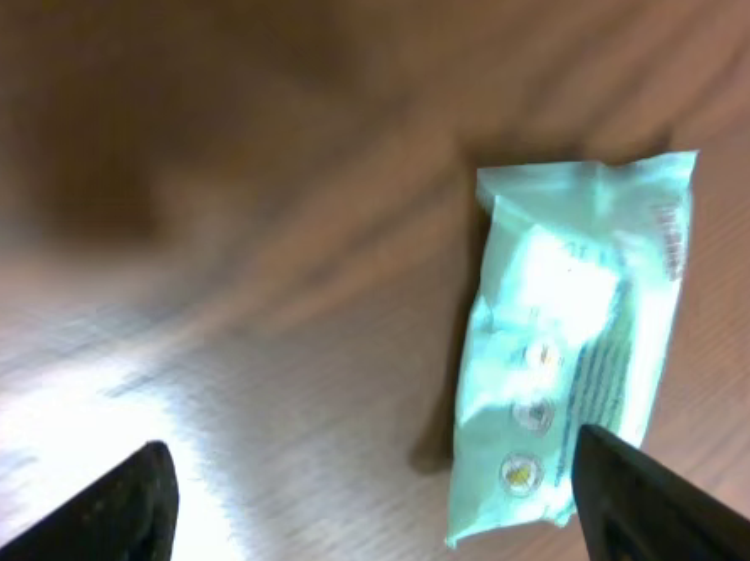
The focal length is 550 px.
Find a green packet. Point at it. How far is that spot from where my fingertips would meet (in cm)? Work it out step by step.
Where the fingertips would meet: pixel (359, 481), depth ≈ 9.5 cm
Green packet: pixel (570, 325), depth ≈ 16.8 cm
Forward = object depth - fingertip depth = 16.8 - 9.5 = 7.3 cm
Right of the fingertips ≈ 6.5 cm
Down from the fingertips ≈ -2.1 cm
Distance = sqrt(forward^2 + right^2 + down^2) = sqrt(7.3^2 + 6.5^2 + (-2.1)^2) = 10.0 cm
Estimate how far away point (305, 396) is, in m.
0.170
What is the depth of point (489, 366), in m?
0.172
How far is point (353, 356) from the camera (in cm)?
17.2
